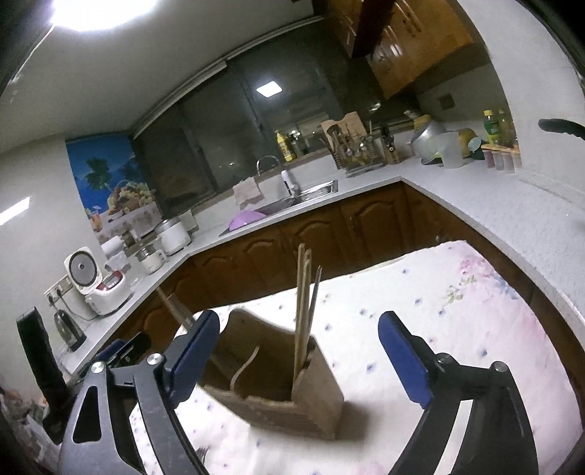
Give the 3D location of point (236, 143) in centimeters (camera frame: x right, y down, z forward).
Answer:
(-53.5, -94.3, 176.2)

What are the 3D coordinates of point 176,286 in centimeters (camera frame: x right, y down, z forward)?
(-76.7, 22.7, 127.4)

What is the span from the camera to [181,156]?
1872mm

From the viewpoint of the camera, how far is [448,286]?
34.0cm

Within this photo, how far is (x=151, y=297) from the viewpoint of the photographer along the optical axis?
107.2 cm

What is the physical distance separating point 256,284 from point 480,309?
133.0 centimetres

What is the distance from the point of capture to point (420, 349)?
7.7 centimetres

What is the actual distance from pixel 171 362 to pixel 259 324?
6.01 inches

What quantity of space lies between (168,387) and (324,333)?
14.00 inches

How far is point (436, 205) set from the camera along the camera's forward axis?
648 millimetres

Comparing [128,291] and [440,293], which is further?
[128,291]

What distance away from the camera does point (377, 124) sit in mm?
1267

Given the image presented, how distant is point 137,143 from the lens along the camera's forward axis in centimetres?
181.3

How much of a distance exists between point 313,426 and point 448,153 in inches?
42.71

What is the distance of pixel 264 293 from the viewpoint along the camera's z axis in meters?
1.480

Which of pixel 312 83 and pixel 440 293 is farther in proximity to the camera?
pixel 312 83

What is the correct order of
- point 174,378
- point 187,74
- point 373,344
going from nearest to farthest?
point 174,378, point 373,344, point 187,74
